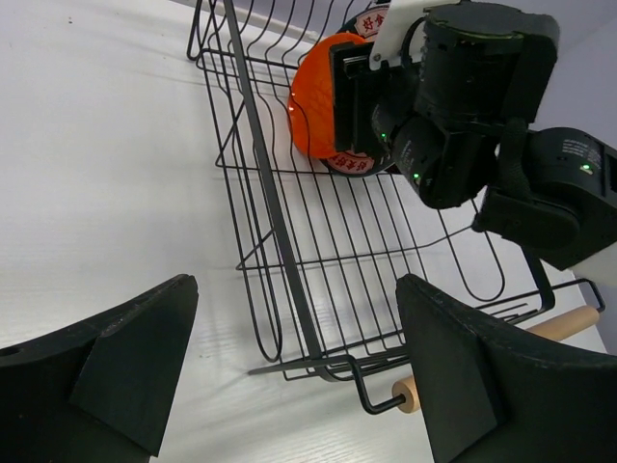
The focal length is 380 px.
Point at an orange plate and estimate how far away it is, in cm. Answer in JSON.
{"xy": [309, 103], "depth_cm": 48.4}
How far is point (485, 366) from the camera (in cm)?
7.6
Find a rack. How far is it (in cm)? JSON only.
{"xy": [326, 240], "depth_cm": 46.8}
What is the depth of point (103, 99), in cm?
39.1
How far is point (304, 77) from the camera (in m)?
0.491
